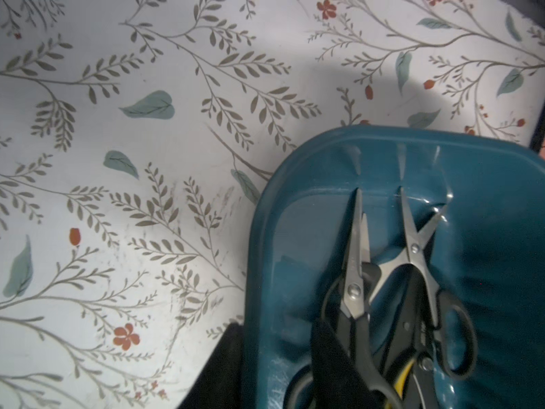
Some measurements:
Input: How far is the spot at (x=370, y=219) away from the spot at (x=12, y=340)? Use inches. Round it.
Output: It's about 9 in.
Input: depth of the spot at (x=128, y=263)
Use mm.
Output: 141 mm from the camera.
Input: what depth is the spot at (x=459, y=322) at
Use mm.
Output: Depth: 146 mm.
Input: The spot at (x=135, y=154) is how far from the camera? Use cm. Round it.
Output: Maybe 15 cm.
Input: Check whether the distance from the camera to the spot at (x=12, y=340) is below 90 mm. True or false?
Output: false
